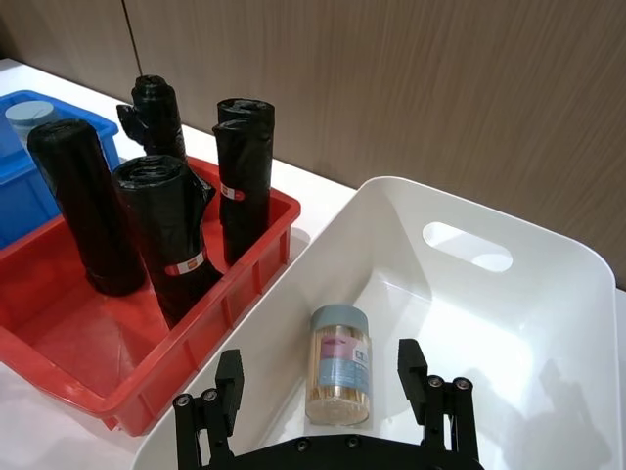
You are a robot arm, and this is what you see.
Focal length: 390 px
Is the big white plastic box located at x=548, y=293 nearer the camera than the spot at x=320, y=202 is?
yes
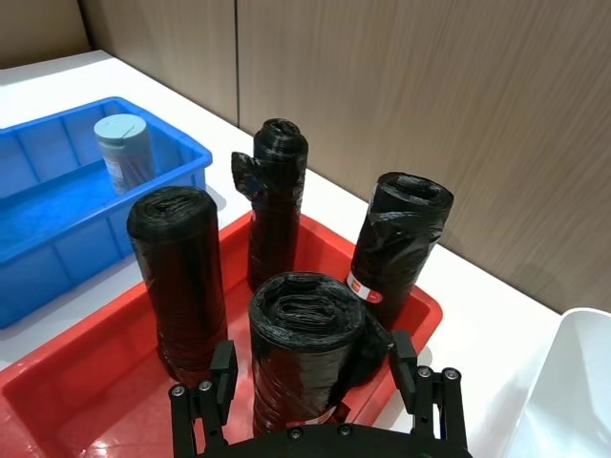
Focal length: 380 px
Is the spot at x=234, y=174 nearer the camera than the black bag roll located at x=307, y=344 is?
no
